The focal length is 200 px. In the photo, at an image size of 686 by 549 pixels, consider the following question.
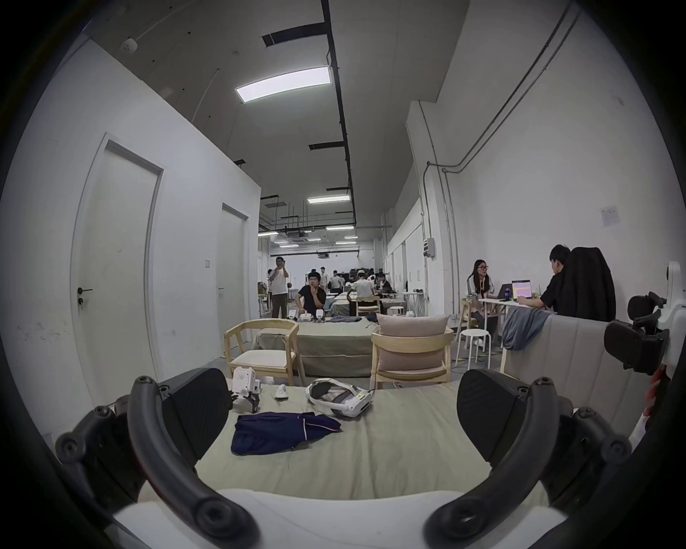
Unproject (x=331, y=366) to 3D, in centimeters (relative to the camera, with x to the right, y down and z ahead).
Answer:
(-12.7, 97.5, 202.6)

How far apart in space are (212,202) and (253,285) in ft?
5.73

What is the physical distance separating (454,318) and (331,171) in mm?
6501

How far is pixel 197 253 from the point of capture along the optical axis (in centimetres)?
215.1

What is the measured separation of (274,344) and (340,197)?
495.1cm

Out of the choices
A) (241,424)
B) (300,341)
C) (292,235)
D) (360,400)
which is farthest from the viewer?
(292,235)

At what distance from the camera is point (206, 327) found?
225.5 centimetres

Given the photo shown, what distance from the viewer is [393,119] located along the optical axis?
4.36 meters

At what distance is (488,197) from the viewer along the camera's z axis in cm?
263.8

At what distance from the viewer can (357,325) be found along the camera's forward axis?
2.54 metres

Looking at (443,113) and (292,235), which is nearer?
(443,113)

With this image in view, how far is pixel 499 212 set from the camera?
2404 mm

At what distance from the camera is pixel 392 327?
3.792ft

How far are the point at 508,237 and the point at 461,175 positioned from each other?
183.9cm

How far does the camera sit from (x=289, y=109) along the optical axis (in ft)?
12.45

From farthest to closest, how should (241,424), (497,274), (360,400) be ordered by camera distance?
1. (497,274)
2. (360,400)
3. (241,424)

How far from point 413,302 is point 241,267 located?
432.8cm

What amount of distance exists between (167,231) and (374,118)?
5389 millimetres

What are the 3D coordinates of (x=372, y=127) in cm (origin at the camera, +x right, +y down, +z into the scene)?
(83.3, -418.5, 472.2)

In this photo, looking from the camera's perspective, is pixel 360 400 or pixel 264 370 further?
pixel 264 370

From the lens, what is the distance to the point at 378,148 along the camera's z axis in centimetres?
574.1

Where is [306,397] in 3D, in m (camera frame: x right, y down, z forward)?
(-0.185, 0.608, 0.882)

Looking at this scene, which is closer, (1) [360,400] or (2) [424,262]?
(1) [360,400]
